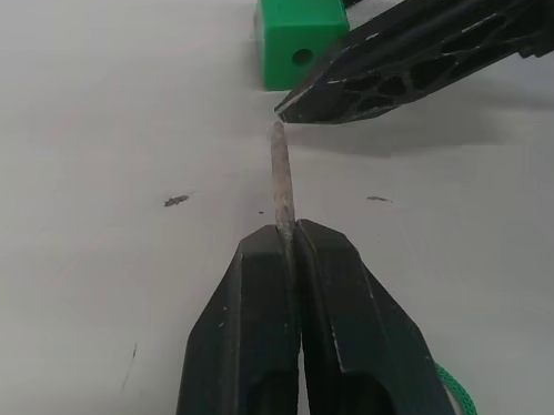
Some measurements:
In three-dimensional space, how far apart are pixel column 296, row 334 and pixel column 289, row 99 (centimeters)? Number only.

8.7

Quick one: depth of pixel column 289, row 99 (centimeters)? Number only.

13.5

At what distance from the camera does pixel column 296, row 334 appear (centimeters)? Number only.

6.6

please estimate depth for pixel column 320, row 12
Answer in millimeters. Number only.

140

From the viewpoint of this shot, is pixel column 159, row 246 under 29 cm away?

yes

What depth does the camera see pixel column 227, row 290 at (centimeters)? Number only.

7.3

